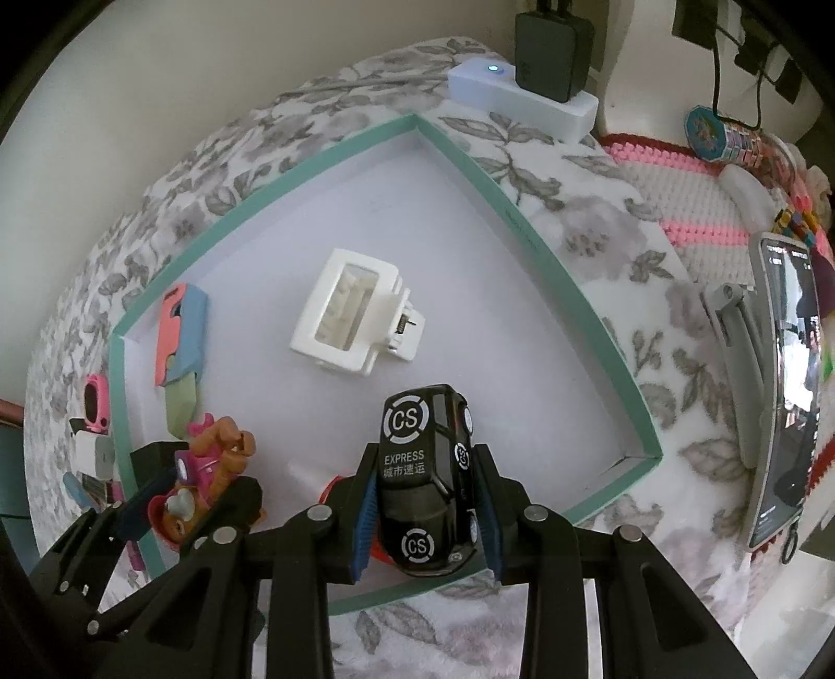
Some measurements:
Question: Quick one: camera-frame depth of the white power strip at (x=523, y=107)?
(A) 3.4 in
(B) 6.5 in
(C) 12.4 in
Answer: B

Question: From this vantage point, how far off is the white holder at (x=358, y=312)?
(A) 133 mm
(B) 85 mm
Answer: A

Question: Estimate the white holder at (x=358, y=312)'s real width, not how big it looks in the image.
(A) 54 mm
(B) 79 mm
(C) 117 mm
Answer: A

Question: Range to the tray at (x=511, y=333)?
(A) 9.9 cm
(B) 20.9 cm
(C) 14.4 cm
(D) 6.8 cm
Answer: C

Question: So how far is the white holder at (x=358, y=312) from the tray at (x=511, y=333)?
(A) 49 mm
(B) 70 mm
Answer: B

